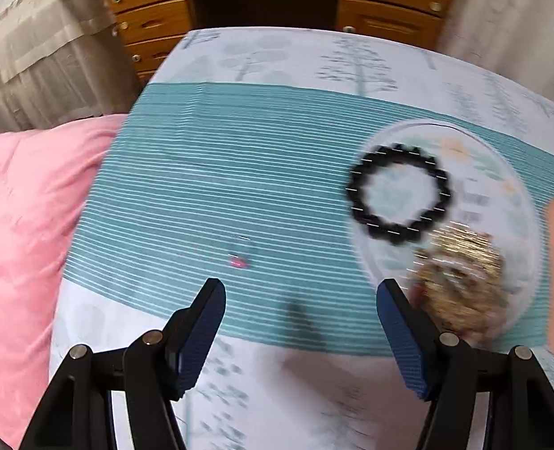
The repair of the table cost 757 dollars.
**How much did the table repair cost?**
The table repair cost 757 dollars.

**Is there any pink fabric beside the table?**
Yes, on the left.

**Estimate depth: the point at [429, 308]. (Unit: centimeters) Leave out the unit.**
15.3

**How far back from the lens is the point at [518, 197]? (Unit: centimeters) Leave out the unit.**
19.1

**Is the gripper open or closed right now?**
It's open.

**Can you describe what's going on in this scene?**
A black two-fingered gripper is held over a table with a teal, finely striped covering. On the right, a black beaded loop and a shiny gold-toned item rest on a pale round area, and a small pink object sits by itself closer to the middle. Pink fabric and wooden drawers can be seen around the table.

